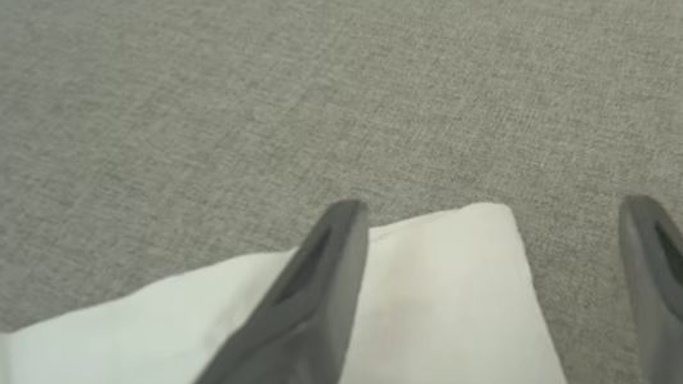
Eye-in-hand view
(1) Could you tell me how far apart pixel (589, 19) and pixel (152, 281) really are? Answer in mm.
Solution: About 122 millimeters apart.
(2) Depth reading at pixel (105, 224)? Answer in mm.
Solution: It's roughly 156 millimeters from the lens.
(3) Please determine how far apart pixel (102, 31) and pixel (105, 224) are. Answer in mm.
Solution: I get 72 millimeters.
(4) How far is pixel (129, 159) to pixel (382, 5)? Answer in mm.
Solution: About 76 millimeters.
